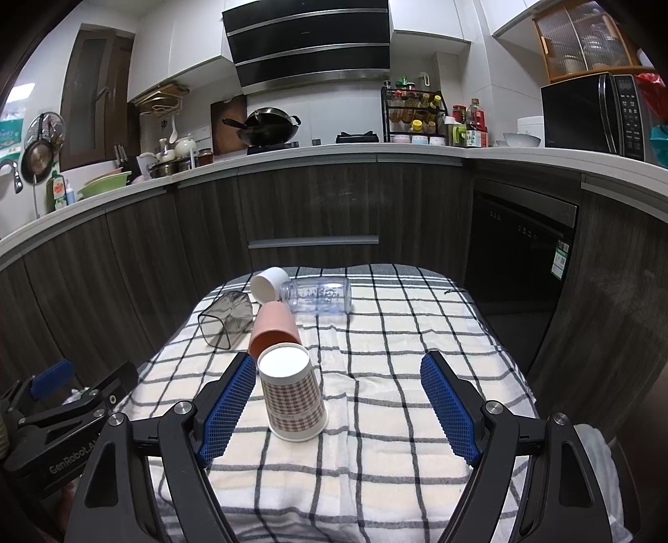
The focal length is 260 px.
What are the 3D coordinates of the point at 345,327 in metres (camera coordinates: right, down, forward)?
(0.014, 0.069, 0.440)

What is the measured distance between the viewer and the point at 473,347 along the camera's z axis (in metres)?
0.356

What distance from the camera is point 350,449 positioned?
0.231 metres

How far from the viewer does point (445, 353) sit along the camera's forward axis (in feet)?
1.152

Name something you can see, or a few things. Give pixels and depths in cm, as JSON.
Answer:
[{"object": "dishwasher", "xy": [518, 259], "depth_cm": 62.4}, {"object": "plaid cloth", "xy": [397, 334], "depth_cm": 40.8}, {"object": "checked paper cup", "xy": [294, 395], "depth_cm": 22.3}]

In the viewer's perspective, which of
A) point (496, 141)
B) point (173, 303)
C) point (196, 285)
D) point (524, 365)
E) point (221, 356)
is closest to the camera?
point (221, 356)

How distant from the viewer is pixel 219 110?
1.276m

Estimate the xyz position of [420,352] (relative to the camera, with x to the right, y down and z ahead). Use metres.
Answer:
(0.123, 0.097, 0.361)

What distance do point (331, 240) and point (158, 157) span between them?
1.366 m

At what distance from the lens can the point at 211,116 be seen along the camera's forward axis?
1.293 metres

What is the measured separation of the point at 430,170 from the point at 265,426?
40.02 inches

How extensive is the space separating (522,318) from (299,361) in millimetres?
687

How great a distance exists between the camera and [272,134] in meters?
1.089

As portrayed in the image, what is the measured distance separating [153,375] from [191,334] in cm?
12.0

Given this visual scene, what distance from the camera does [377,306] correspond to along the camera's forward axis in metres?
0.491

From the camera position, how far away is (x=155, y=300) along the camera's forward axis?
37.55 inches

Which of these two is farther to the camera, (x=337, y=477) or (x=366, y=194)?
(x=366, y=194)

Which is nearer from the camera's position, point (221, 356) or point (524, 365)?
point (221, 356)
